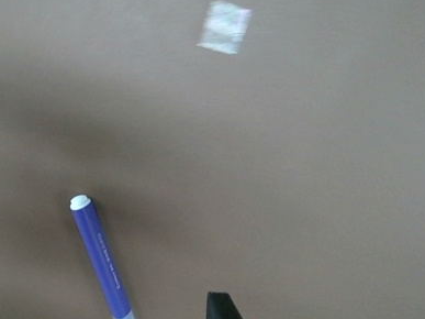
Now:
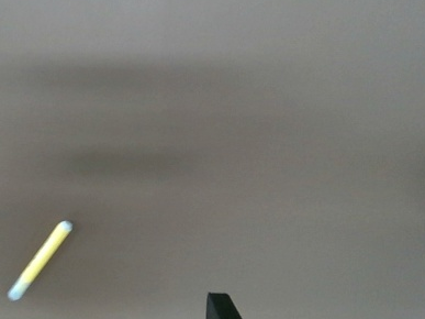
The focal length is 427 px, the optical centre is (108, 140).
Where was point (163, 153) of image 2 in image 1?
out of view
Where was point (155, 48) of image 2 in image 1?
[276, 191]
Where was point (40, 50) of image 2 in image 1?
[115, 133]
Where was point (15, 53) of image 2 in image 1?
[77, 124]
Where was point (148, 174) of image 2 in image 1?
out of view
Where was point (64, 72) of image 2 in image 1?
[136, 176]
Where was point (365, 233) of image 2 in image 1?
out of view
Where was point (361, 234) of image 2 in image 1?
out of view
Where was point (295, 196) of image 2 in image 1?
out of view
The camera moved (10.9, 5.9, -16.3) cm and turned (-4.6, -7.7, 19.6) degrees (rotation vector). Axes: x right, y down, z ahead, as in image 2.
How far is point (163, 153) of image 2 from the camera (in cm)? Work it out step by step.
Same point in image 1: out of view, so can't triangulate
Depth ≈ 48.3 cm
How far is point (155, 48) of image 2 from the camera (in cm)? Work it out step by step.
Same point in image 1: (276, 191)
Lens distortion: small
Without the rotation = (276, 191) rotated by (4.6, 7.7, -19.6) degrees = (347, 86)
Parallax in x = 347 - 155 = 192 px
Pixels from centre = 347 - 108 = 239 px
Depth = (focal length × move right - pixels from centre × move ahead) / parallax = (427 × 10.9 - 239 × (-16.3)) / 192 = (4654.3 - (-3895.7)) / 192 = 8550 / 192 = 44.5 cm
